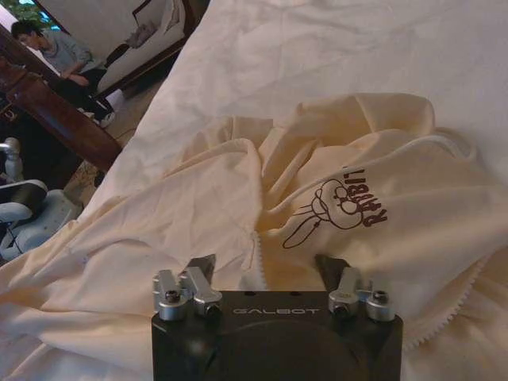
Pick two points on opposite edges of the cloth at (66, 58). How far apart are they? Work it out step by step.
Actual size ≈ 38.4 cm
Opposite edges: (58, 71), (78, 41)
Size in pixels = sqrt((78 - 58)^2 + (71 - 41)^2) = 36 px
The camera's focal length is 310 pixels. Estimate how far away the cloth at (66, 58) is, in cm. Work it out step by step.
Depth = focal length * actual size / size in pixels = 310 * 38.4 / 36 = 330.7 cm
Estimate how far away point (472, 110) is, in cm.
26.8
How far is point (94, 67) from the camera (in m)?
3.440
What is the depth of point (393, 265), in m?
0.189
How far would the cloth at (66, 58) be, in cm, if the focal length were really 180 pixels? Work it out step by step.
Depth = focal length * actual size / size in pixels = 180 * 38.4 / 36 = 192.0 cm
